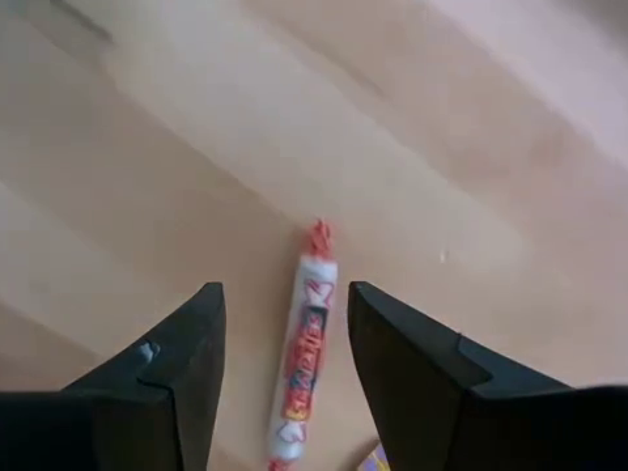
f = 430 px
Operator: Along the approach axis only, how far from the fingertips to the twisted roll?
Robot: 2.0 centimetres
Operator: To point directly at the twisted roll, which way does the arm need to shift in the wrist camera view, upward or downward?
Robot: down
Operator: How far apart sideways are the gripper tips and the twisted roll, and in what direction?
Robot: right 0.6 centimetres
